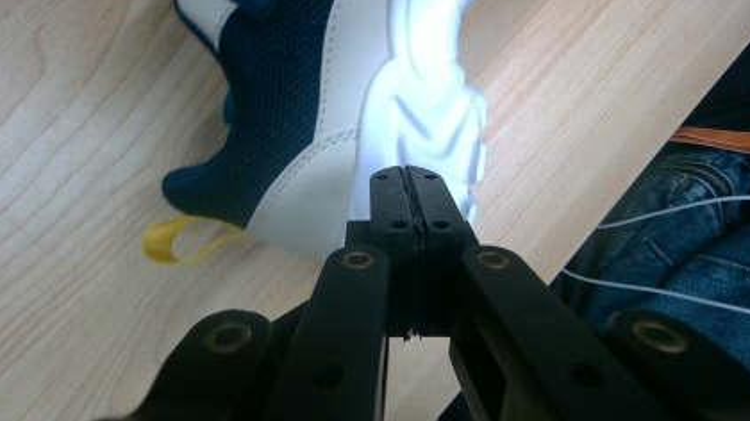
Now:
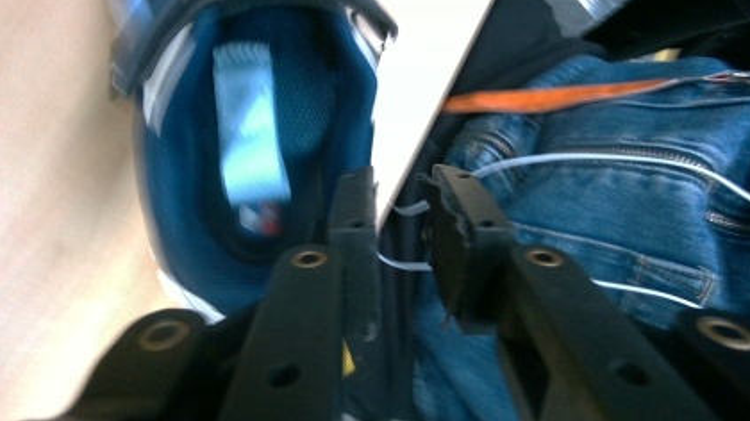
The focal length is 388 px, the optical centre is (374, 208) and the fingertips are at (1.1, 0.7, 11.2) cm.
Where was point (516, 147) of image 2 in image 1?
[735, 187]
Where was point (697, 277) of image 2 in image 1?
out of view
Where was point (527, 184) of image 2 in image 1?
[736, 225]
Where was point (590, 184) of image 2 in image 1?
out of view
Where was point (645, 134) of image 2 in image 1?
out of view
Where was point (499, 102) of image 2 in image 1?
[718, 138]
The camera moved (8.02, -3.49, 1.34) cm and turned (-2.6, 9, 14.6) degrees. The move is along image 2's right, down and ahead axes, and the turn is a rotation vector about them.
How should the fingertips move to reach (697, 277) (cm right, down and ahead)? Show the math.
In image 1: out of view, so can't triangulate
Depth by eye ≈ 19.3 cm
Right of the camera = (x - centre x) * depth / focal length = (697 - 374) * 19.3 / 388 = 16.1 cm
Down from the camera = (y - centre y) * depth / focal length = (277 - 208) * 19.3 / 388 = 3.4 cm
Offset = (right, down, depth) - fingertips = (16.1, 3.4, 19.3) - (1.1, 0.7, 11.2) = (15.0, 2.7, 8.1) cm
Between the fingers? no
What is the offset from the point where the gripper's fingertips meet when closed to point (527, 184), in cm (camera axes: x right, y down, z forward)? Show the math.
In image 1: (736, 225)
Lens distortion: small
With the camera's turn undone = (736, 225) rotated by (2.6, -9, -14.6) degrees = (629, 132)
Parallax in x = 629 - 527 = 102 px
Pixels from centre = 629 - 374 = 255 px
Depth = (focal length * move right - pixels from centre * move ahead) / parallax = (388 * 8.02 - 255 * 1.34) / 102 = (3111.76 - 341.7) / 102 = 2770.06 / 102 = 27.2 cm
Right of the camera = (x - centre x) * depth / focal length = (527 - 374) * 27.2 / 388 = 10.7 cm
Down from the camera = (y - centre y) * depth / focal length = (184 - 208) * 27.2 / 388 = -1.7 cm
Offset = (right, down, depth) - fingertips = (10.7, -1.7, 27.2) - (1.1, 0.7, 11.2) = (9.6, -2.4, 16.0) cm
Between the fingers? no
